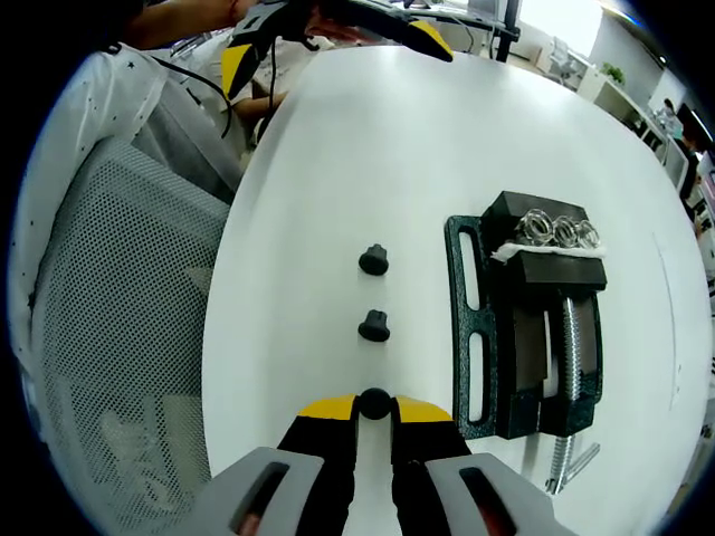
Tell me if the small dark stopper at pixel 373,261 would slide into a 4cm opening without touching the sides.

yes

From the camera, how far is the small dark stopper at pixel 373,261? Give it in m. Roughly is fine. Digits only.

0.15

